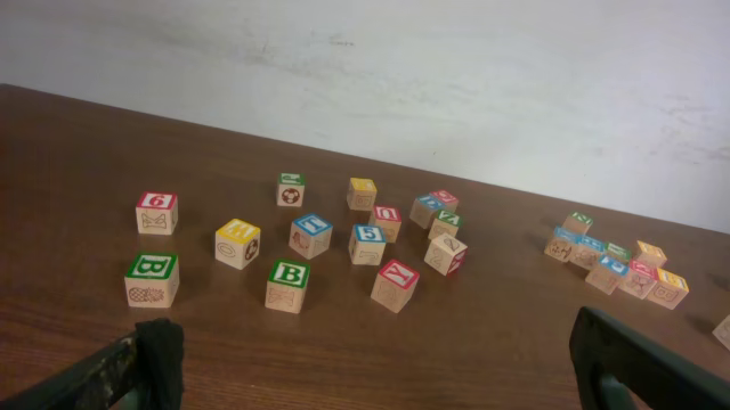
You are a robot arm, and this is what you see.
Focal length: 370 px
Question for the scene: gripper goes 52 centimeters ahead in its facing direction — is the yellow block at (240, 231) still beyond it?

No.

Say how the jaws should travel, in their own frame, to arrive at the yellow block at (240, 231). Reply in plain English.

It's 11.6 centimeters to the left, 10.0 centimeters down and 22.5 centimeters forward in the gripper's frame.

